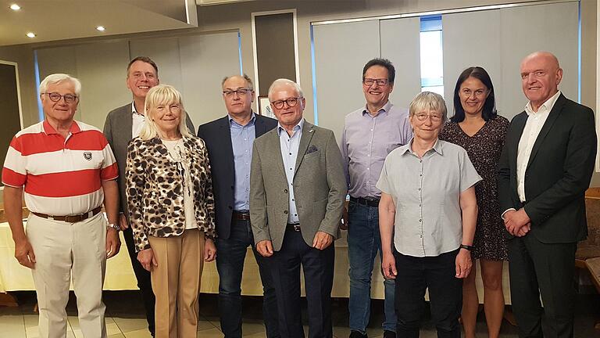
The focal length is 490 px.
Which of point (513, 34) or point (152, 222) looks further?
point (513, 34)

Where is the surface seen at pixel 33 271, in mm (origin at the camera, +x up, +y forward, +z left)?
(-591, 2844, 1547)

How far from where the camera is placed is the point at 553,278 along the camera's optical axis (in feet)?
8.23

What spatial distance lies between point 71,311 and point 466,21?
16.6ft

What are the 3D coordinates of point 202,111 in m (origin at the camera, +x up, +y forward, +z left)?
(0.75, 6.38, 1.26)

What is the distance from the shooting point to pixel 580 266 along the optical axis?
12.0 feet

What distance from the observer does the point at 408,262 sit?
252cm

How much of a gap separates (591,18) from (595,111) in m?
0.99

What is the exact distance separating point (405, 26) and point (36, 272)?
15.2ft

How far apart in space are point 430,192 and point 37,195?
213 centimetres

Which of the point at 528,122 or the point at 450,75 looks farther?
the point at 450,75

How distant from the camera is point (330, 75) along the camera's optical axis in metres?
6.00

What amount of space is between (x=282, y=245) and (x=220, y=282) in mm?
569

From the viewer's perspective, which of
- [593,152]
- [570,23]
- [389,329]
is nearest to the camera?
[593,152]

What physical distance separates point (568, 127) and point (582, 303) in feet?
7.39

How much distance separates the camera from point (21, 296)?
4.68 meters

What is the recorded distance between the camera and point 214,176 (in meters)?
2.91

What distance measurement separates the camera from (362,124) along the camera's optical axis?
125 inches

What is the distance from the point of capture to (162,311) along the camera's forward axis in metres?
2.69

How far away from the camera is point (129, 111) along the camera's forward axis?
317 centimetres

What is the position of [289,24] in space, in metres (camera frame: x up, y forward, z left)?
(1.76, 5.98, 0.13)

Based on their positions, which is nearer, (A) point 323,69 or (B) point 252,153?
(B) point 252,153

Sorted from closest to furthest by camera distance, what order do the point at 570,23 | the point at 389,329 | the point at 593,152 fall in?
the point at 593,152
the point at 389,329
the point at 570,23
